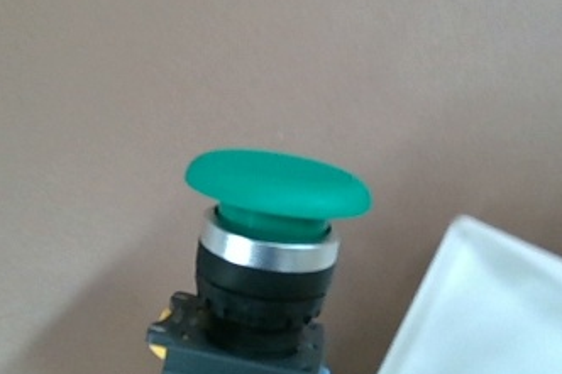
Based on the photo, the length of the green-capped push button is estimated at 37 millimetres.
In this image, the depth of the green-capped push button is roughly 133 millimetres.
